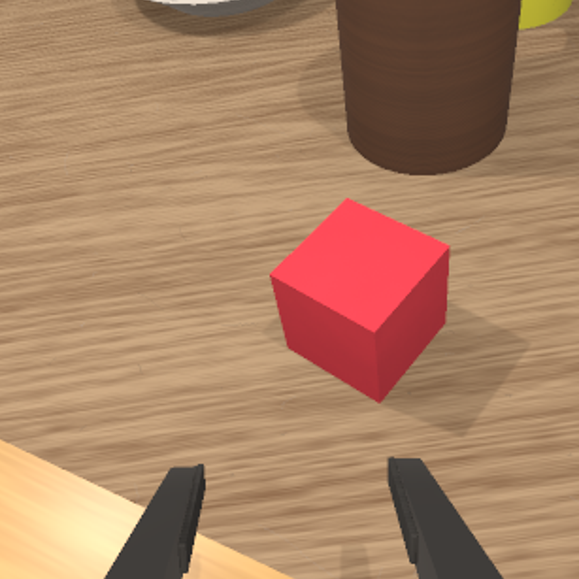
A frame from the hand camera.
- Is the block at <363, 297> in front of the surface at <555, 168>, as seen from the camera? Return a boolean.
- true
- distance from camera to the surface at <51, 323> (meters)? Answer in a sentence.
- The camera is separated from the surface at <51, 323> by 0.316 meters.
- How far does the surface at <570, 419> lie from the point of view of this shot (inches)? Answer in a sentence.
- In this image, the depth of the surface at <570, 419> is roughly 10.0 inches.
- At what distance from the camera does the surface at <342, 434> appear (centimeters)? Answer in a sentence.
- The distance between the lens and the surface at <342, 434> is 26.2 centimeters.
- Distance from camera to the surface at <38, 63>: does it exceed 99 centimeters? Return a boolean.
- false
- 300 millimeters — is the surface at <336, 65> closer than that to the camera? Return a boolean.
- false
